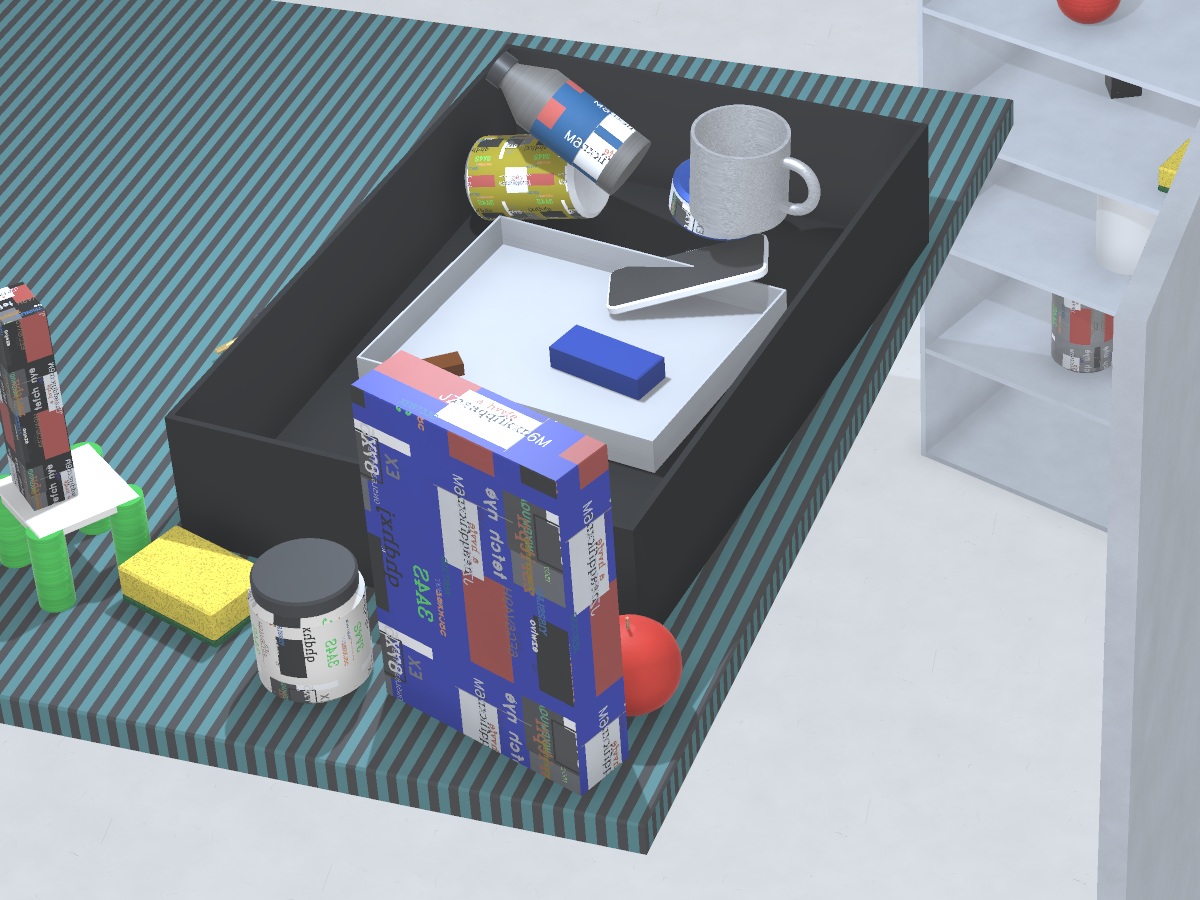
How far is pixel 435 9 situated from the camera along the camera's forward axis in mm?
5269

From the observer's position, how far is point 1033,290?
4348 millimetres

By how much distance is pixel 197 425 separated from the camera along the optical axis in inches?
113.29

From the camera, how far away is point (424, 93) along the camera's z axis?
348.8 cm

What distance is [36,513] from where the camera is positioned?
2.879 meters

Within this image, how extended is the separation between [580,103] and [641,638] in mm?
609

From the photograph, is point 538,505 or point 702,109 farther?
point 702,109

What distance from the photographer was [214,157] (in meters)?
3.418

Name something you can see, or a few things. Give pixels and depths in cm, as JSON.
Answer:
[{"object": "bottle", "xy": [570, 122], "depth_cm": 314.3}, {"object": "tray", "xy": [563, 290], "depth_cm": 320.0}]

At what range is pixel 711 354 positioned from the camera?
311.1 cm

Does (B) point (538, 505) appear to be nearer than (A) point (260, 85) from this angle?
Yes

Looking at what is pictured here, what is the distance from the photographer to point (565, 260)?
323.7 centimetres

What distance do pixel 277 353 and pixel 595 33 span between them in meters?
2.234

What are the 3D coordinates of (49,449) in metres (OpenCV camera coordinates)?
(-0.422, 0.000, 2.857)

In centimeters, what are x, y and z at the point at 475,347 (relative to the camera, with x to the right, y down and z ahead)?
(-10.5, -8.6, 313.9)

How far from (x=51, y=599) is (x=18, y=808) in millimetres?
1120

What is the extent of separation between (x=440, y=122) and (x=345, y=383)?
0.259m

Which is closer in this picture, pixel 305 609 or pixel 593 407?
pixel 305 609
